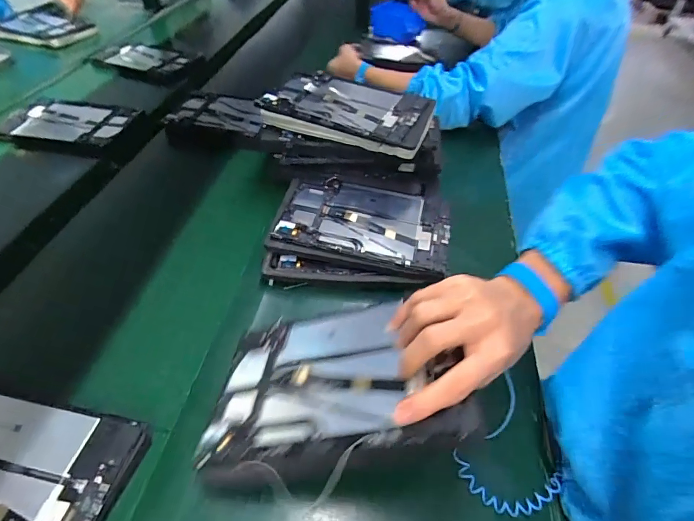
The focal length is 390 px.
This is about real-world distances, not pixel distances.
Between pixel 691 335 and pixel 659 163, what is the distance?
18.9cm

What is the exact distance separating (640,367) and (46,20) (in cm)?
150.3

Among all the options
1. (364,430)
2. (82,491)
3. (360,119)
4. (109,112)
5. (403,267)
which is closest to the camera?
(364,430)

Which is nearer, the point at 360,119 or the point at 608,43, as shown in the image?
the point at 360,119

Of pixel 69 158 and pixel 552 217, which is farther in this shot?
pixel 69 158

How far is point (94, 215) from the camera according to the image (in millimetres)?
700

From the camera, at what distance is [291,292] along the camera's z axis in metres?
0.526

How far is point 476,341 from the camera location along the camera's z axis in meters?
0.289

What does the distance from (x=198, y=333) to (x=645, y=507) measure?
448 millimetres

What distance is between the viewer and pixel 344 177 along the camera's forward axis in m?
0.624

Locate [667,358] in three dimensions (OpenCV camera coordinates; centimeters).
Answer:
(22.5, 6.9, 27.2)

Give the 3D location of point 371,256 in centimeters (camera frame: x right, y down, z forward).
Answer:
(3.2, -0.5, 51.8)

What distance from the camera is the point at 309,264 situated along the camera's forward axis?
0.537 meters

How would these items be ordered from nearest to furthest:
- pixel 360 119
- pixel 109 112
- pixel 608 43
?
pixel 360 119 → pixel 608 43 → pixel 109 112

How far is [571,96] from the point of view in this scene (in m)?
0.785

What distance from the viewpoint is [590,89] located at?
77.8 centimetres

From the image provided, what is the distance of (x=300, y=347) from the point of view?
396mm

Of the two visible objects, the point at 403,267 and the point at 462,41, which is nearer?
the point at 403,267

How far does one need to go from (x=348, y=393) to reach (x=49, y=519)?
10.84 inches

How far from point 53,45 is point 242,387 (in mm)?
1118

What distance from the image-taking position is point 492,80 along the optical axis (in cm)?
69.9

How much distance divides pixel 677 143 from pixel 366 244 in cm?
34.3

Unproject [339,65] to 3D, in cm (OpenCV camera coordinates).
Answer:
(-1.6, -43.3, 85.7)
